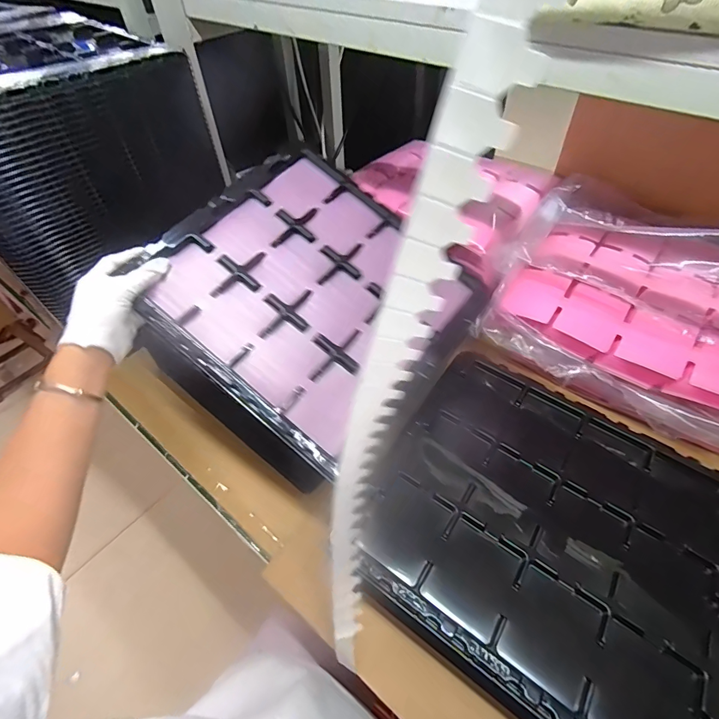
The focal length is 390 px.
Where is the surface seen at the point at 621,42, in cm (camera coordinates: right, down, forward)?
(20.2, -24.4, 30.4)

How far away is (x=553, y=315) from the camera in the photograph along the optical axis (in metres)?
0.551

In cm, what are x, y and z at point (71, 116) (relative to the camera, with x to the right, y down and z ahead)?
(-35.1, -29.7, 48.2)

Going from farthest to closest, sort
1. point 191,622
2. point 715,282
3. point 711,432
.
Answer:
1. point 191,622
2. point 715,282
3. point 711,432

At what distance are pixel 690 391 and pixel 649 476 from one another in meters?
0.116

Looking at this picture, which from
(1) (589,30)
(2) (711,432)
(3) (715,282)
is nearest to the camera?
(1) (589,30)

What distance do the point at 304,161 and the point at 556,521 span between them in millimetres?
572

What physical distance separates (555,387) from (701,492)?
0.198 meters

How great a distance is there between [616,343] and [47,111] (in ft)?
2.477

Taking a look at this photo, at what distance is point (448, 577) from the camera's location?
414mm

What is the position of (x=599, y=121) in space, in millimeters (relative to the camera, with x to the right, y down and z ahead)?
(361, -357, 594)

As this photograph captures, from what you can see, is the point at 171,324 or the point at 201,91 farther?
the point at 201,91

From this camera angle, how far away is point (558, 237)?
0.626 m

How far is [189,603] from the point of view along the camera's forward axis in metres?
1.089

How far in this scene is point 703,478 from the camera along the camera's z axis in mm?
486

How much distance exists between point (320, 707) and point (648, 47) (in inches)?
24.54

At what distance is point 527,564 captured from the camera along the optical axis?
1.354 feet

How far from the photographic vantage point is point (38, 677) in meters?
0.281

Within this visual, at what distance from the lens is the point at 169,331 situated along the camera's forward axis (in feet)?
1.508

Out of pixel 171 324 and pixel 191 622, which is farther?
pixel 191 622

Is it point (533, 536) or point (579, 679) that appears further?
point (533, 536)

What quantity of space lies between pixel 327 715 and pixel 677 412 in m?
0.487

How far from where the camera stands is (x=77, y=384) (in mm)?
415
